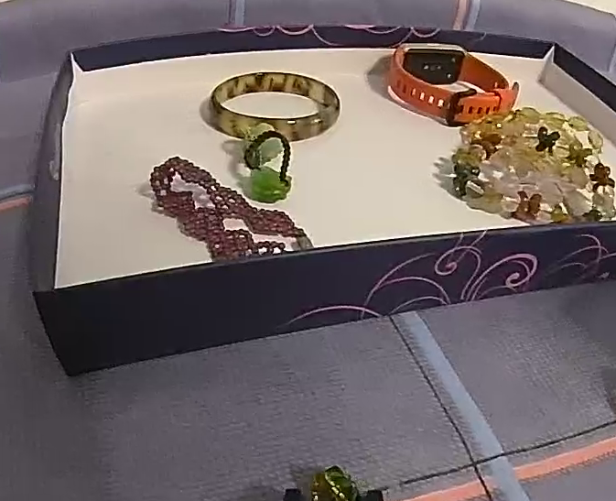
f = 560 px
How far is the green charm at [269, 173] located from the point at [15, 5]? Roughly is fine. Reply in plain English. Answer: distance from the green charm at [269, 173] to the point at [15, 5] is roughly 239 mm
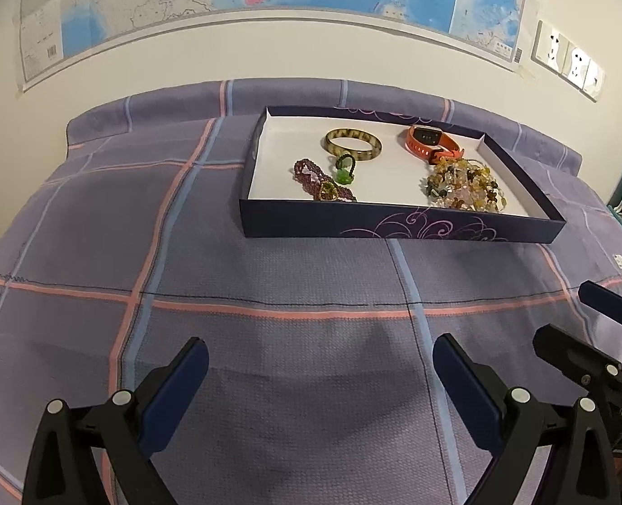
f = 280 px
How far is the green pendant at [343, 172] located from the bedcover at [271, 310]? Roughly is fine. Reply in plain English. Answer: distance from the green pendant at [343, 172] to the bedcover at [271, 310] is roughly 138 mm
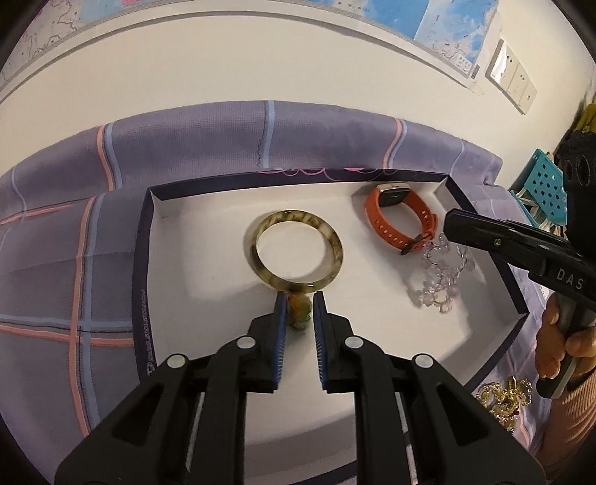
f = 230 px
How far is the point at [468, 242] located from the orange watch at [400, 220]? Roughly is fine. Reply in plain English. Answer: distance from the point at [468, 242] to the orange watch at [400, 220] is roughly 80 mm
